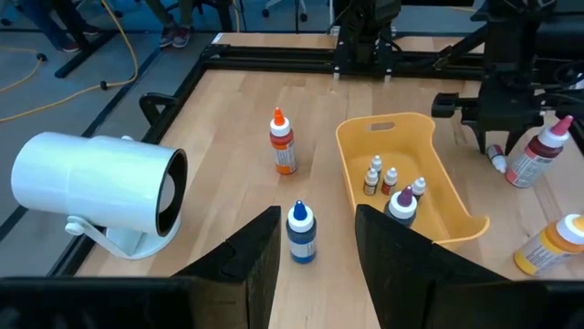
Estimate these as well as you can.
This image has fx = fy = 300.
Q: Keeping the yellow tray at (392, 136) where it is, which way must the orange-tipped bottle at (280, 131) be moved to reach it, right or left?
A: right
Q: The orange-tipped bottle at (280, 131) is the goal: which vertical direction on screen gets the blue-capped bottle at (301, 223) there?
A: up
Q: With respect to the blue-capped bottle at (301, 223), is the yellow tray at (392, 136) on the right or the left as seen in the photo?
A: right
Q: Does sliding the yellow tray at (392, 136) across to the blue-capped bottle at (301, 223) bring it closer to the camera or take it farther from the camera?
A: closer
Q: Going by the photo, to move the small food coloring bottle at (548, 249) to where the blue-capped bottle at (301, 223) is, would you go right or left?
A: left
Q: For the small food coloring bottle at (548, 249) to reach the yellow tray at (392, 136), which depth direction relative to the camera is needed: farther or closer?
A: farther
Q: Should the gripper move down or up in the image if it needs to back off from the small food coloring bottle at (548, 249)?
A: up
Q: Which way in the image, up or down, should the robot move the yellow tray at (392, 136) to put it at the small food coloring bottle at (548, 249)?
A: down
